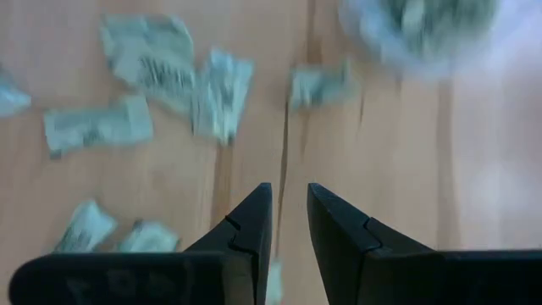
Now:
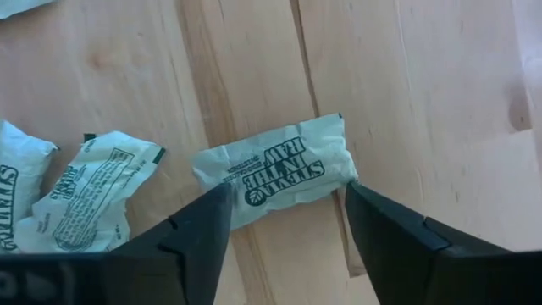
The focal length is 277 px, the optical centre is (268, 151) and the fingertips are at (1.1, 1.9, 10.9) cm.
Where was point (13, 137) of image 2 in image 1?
[94, 214]
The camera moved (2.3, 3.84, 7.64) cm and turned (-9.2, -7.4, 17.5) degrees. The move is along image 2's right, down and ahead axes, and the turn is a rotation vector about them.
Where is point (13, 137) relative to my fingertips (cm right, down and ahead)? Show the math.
Match in image 1: (94, 214)
Lens distortion: small
Without the rotation = (94, 214) rotated by (9.2, 7.4, -17.5) degrees = (162, 206)
Shift in x = 162 - 13 = 149 px
Pixels from centre = 162 - 268 = -106 px
Depth = (focal length * move right - pixels from centre * move ahead) / shift = (277 * 2.3 - (-106) * 7.64) / 149 = (637.1 - (-809.84)) / 149 = 1446.94 / 149 = 9.7 cm
Right of the camera = (x - centre x) * depth / focal length = (13 - 268) * 9.7 / 277 = -8.9 cm
Down from the camera = (y - centre y) * depth / focal length = (137 - 151) * 9.7 / 277 = -0.5 cm
Offset = (right, down, depth) - fingertips = (-8.9, -0.5, 9.7) - (1.1, 1.9, 10.9) = (-10.0, -2.4, -1.2) cm
Between the fingers? no
